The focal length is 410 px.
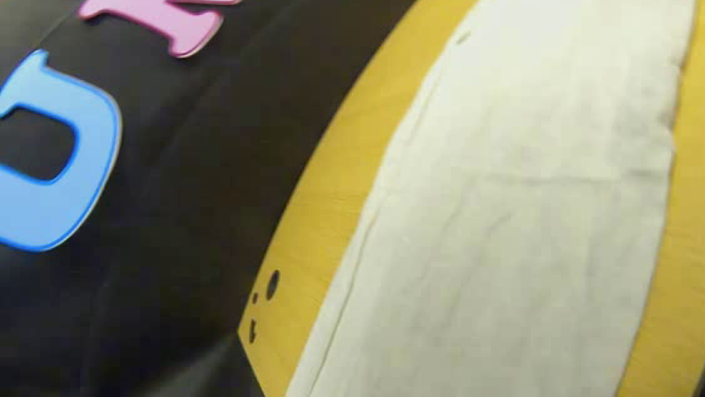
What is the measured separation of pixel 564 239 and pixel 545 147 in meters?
0.089

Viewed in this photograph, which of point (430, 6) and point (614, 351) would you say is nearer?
point (614, 351)

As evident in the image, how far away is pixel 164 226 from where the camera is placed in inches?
27.65

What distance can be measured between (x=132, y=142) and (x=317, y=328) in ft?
1.682

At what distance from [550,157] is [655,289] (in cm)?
13.3

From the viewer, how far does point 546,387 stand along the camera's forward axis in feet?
0.544

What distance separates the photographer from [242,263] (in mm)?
820

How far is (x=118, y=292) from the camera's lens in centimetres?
64.6

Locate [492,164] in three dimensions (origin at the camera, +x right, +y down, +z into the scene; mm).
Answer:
(108, -33, 302)

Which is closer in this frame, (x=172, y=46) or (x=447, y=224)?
(x=447, y=224)

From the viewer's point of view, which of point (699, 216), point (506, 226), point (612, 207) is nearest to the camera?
point (699, 216)

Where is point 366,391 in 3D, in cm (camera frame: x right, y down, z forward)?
(0.4, 17.8, 29.6)

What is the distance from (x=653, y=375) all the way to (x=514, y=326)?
9.2cm

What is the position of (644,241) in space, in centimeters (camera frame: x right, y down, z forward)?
(14.4, 1.8, 16.1)

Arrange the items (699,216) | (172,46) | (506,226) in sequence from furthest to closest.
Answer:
(172,46) → (506,226) → (699,216)

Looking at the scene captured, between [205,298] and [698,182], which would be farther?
[205,298]

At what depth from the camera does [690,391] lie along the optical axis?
0.103m

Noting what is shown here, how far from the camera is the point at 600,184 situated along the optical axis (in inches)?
7.94

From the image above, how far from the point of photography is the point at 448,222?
31.2 centimetres

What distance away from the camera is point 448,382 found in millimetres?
225

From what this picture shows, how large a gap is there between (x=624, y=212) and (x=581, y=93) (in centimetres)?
12.5

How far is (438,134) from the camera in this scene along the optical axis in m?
0.409

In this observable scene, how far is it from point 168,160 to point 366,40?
0.520 meters
